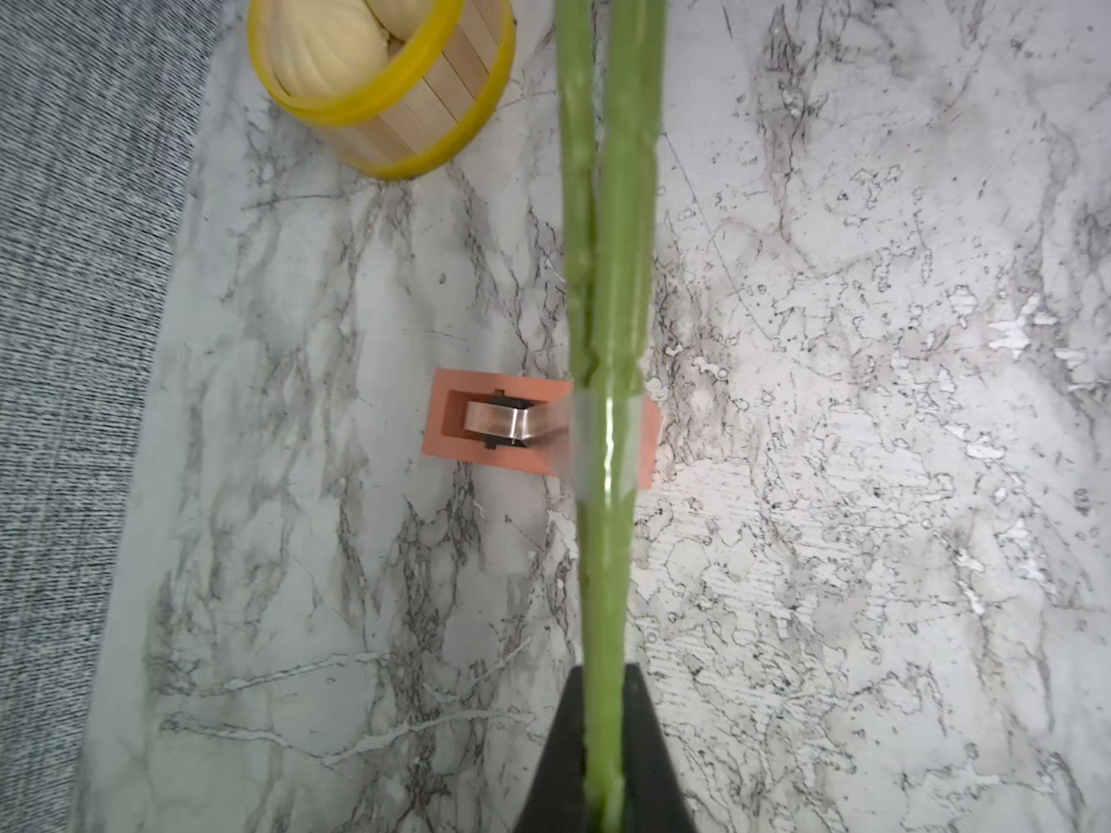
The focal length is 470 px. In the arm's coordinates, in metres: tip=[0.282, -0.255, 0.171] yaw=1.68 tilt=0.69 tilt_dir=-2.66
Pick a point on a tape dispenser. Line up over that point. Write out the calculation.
Tape dispenser: at (469, 421)
Spot straight below the gripper: (682, 577)
Offset right in the picture ≈ -0.091 m
Offset up in the picture ≈ 0.072 m
Picture right, in the arm's axes = (cos(yaw), sin(yaw)) = (cos(1.68), sin(1.68)) = (-0.109, 0.994)
Picture up, in the arm's axes = (-sin(yaw), cos(yaw)) = (-0.994, -0.109)
Move = offset right × picture right + offset up × picture up = -0.091 × (-0.109, 0.994) + 0.072 × (-0.994, -0.109) = (-0.062, -0.098) m
Target = tip + move = (0.282, -0.255) + (-0.062, -0.098) = (0.220, -0.353) m
Distance to move = √((-0.062)² + (-0.098)²) = 0.116 m
Lined up already (within 0.02 m)? 0.116 ≥ 0.02, so no
